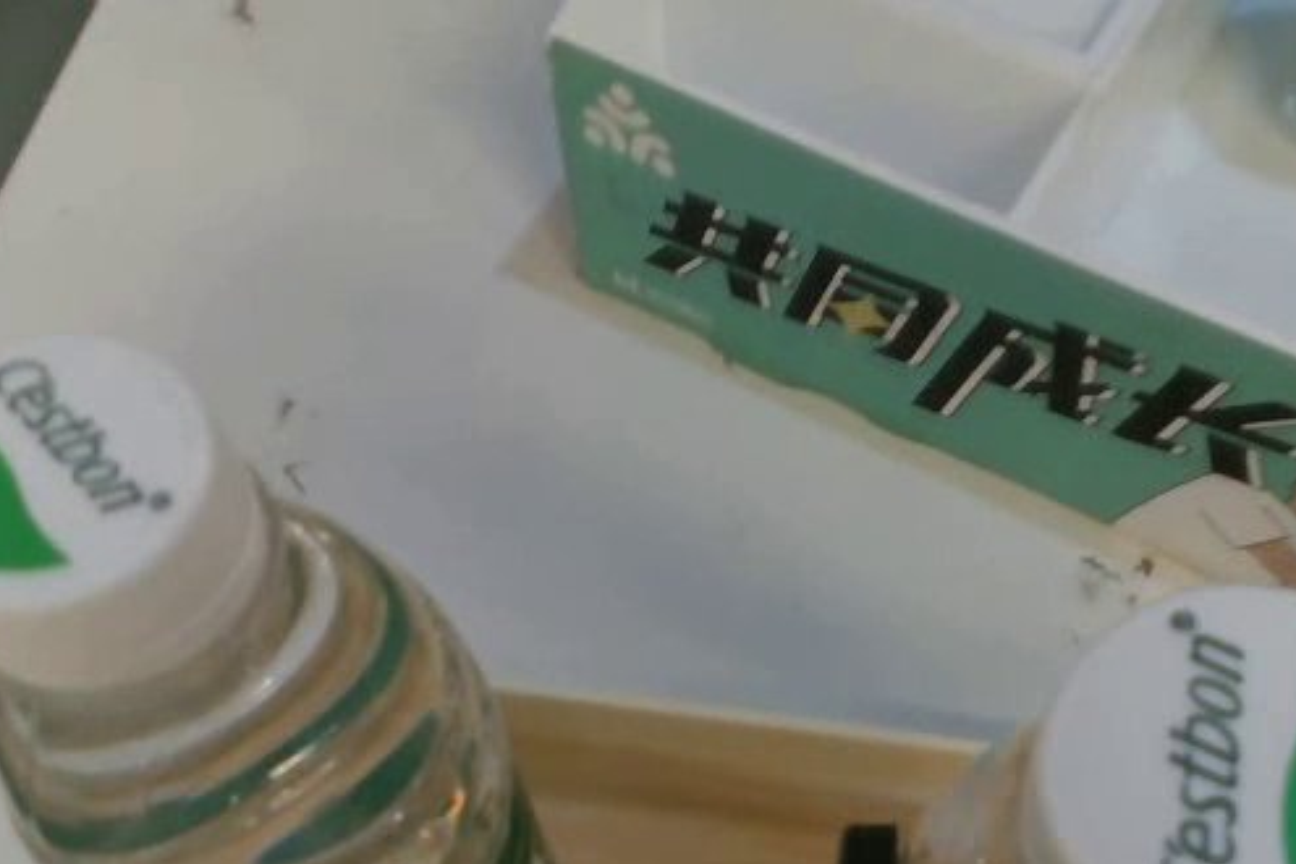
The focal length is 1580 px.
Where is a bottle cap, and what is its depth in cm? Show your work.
Pixel: (116, 517)
Edge pixels: (119, 344), (119, 684)
Span in the image = 684 − 344 = 340 px
Actual span ≈ 3.2 cm
Distance from the camera = focal length × actual span / span in the image = 1580 × 3.2 / 340 = 14.9 cm
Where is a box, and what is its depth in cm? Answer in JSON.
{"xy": [959, 221], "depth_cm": 31.0}
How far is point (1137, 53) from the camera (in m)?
0.337
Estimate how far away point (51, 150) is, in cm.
41.8
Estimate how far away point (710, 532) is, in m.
0.368
